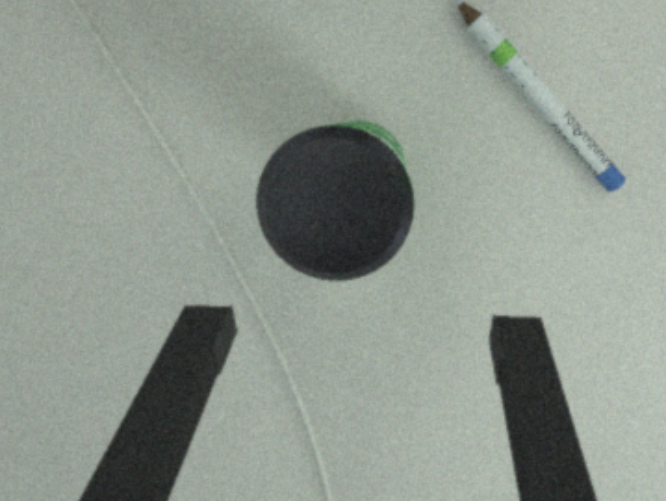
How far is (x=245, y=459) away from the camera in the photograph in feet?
1.161

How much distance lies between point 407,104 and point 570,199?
11.1 cm

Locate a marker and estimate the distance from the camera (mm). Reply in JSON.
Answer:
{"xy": [540, 97], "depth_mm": 260}

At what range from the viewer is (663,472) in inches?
12.68

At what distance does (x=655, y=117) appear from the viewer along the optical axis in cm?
26.6

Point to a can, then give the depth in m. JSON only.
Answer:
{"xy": [336, 201], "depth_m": 0.165}

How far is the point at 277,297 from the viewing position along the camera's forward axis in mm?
322

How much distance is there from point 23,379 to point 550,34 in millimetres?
386

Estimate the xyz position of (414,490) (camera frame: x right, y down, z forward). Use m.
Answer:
(0.056, 0.159, 0.346)

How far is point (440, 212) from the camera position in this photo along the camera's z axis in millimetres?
295

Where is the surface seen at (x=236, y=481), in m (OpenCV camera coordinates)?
(-0.062, 0.152, 0.359)

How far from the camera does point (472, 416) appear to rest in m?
0.327

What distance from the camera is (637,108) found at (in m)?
0.266

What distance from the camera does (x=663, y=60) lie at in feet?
0.844
